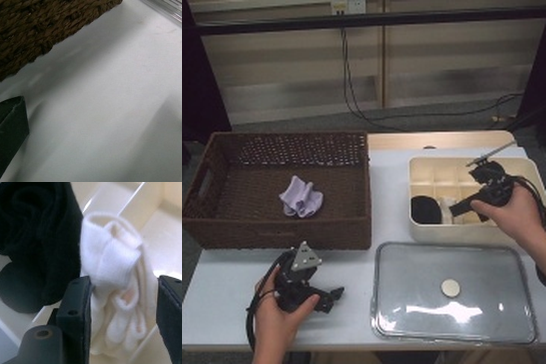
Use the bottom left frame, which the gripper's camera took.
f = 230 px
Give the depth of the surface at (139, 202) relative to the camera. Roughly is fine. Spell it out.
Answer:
Fifteen centimetres.
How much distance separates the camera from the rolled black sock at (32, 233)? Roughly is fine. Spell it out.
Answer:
Thirteen centimetres.
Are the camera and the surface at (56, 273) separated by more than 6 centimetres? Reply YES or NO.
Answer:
YES.
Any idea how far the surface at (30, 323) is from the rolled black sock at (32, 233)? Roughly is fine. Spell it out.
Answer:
Five centimetres.
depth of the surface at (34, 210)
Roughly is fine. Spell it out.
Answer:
Thirteen centimetres.
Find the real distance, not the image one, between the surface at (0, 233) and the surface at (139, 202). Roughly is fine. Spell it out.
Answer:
Nine centimetres.
